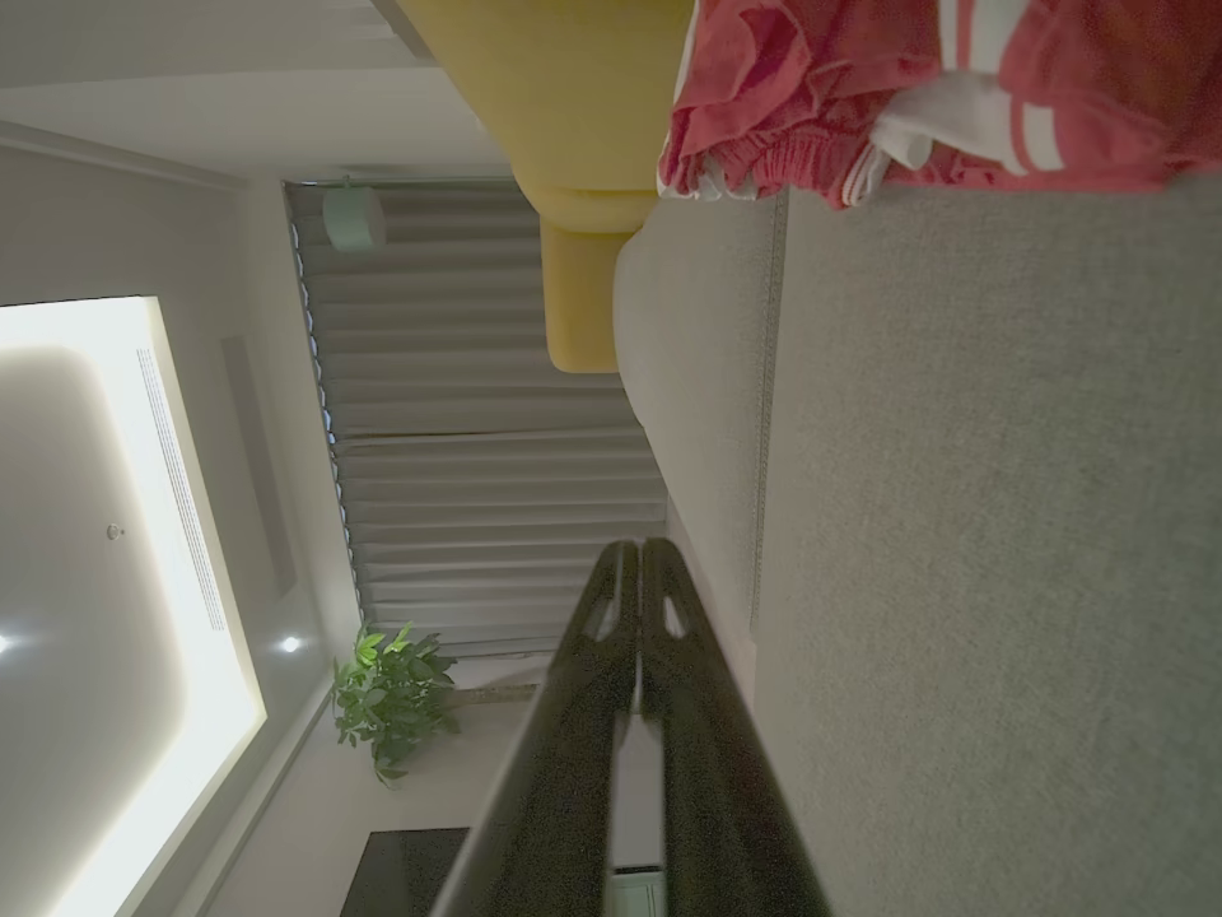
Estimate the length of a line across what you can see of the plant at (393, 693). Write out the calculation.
Real size ≈ 70.8 cm
Edge pixels: (390, 643), (400, 775)
Size in the image = √((400 - 390)² + (775 - 643)²) = 132 px
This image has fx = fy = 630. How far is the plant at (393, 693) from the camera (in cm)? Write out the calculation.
Depth = focal length × real size / size in the image = 630 × 70.8 / 132 = 337.9 cm
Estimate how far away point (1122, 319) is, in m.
0.13
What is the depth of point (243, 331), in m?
3.39
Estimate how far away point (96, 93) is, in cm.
158.7
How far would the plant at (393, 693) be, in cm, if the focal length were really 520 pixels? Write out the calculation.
Depth = focal length × real size / size in the image = 520 × 70.8 / 132 = 278.9 cm
